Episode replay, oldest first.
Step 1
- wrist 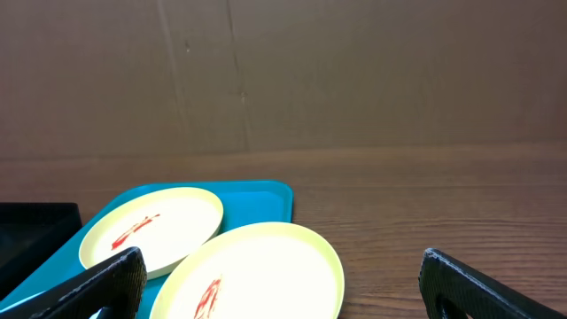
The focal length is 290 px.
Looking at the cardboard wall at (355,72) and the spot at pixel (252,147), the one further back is the spot at pixel (252,147).
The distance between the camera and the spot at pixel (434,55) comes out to 20.8 in.
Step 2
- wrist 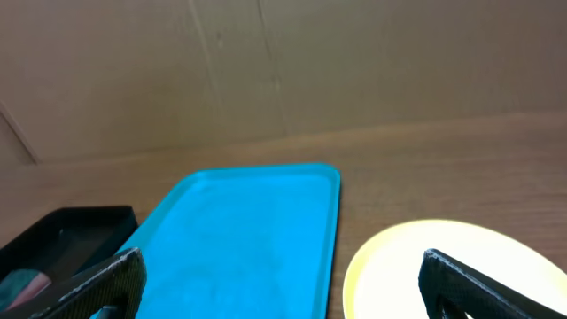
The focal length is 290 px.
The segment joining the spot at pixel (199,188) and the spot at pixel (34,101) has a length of 24.0 in.
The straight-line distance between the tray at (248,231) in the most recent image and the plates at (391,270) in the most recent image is 7.7 in.
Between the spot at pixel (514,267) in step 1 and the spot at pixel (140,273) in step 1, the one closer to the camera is the spot at pixel (140,273) in step 1.
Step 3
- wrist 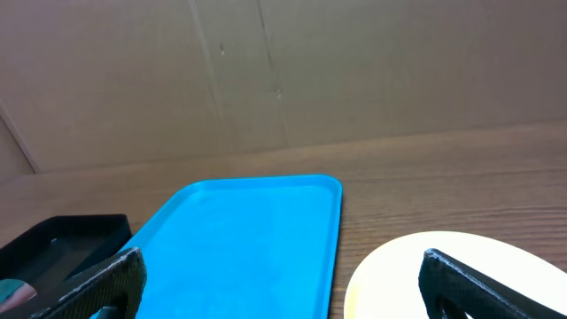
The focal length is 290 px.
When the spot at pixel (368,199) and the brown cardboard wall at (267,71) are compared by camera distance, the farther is the brown cardboard wall at (267,71).
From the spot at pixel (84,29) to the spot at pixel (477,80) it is 32.4 in.
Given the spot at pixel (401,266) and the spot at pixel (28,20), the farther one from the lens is the spot at pixel (28,20).
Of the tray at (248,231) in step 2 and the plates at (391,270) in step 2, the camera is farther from the tray.
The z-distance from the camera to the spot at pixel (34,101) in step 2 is 30.4 in.
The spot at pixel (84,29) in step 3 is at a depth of 25.3 in.
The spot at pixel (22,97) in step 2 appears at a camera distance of 30.4 in.
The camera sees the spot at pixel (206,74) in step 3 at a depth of 24.6 in.
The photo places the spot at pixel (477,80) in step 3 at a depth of 20.3 in.
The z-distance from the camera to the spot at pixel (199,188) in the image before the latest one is 21.0 in.
